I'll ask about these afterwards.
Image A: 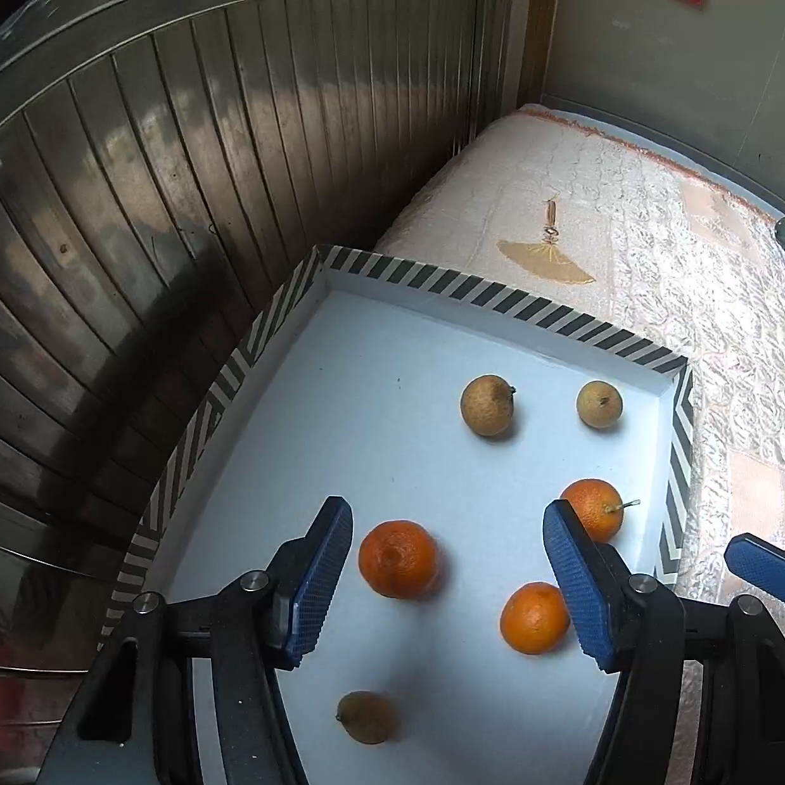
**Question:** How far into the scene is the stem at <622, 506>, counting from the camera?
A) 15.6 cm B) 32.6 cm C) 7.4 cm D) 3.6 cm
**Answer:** A

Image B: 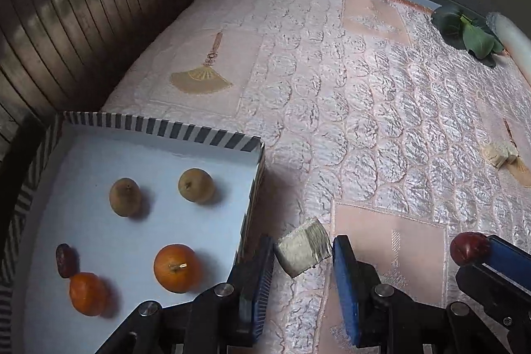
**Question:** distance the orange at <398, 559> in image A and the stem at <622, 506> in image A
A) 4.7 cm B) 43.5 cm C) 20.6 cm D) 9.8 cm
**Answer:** D

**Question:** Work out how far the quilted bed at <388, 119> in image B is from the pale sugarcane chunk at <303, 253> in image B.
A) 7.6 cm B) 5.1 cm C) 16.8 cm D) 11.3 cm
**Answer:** C

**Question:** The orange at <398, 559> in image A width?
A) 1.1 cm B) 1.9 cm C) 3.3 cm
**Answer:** C

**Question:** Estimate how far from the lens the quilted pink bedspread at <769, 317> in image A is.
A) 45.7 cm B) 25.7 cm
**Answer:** B

